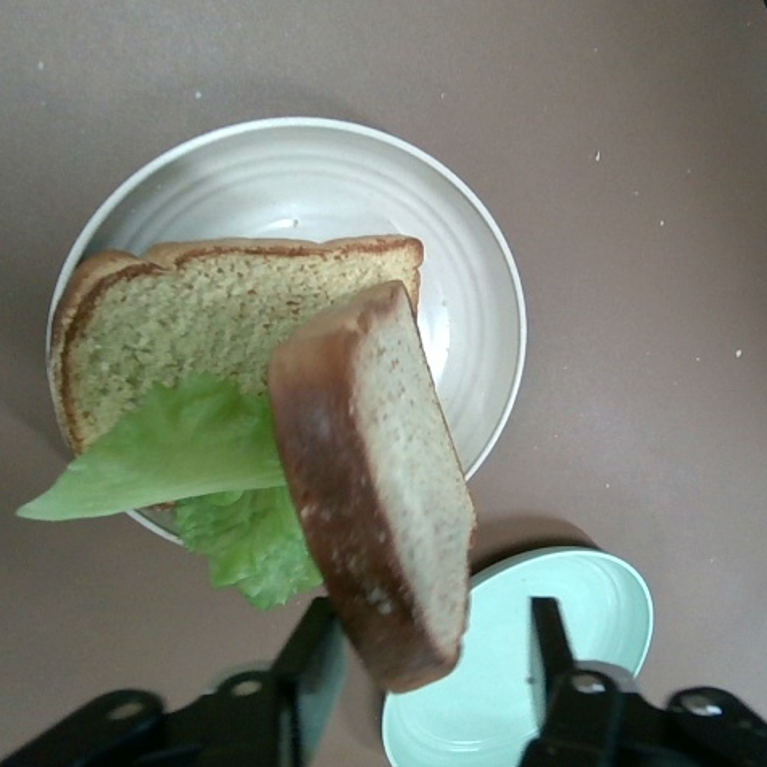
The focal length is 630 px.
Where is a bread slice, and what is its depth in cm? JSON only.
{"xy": [184, 310], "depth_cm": 23.1}
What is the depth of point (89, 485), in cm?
18.8
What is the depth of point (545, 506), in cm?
39.7
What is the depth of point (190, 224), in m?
0.24
